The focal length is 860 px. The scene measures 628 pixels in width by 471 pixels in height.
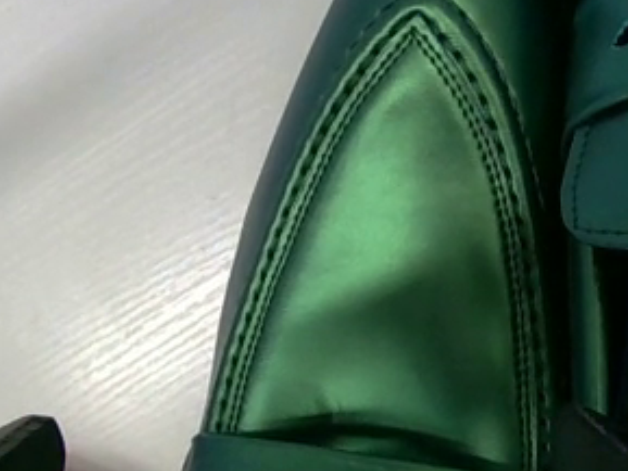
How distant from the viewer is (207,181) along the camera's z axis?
26.5 cm

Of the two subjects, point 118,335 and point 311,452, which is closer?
point 311,452

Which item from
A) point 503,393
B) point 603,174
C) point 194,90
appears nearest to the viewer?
point 603,174

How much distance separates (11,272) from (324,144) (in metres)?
0.137

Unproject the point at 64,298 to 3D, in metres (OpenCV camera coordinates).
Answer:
(-0.081, 0.021, 0.281)

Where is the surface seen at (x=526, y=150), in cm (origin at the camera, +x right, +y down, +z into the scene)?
(4.6, -1.8, 18.8)

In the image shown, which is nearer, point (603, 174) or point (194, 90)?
point (603, 174)

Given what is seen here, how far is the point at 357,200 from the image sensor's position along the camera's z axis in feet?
0.651

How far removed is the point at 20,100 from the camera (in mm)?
281

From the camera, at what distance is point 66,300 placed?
281mm

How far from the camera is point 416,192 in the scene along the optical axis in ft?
0.634

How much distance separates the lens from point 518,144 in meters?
0.188

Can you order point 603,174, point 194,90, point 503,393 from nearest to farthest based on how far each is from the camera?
point 603,174, point 503,393, point 194,90

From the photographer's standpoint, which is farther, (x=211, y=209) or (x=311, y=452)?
(x=211, y=209)

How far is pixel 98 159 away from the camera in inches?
10.81

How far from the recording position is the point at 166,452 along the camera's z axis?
0.275 meters

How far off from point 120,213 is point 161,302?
1.21 inches

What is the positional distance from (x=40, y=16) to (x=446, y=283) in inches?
6.43

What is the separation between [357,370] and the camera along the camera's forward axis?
0.200m

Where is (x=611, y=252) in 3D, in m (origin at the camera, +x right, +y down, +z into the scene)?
(0.058, 0.004, 0.168)

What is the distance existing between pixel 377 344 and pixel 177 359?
3.73 inches

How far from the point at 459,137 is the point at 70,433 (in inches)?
6.75

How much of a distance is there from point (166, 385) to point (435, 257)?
118mm
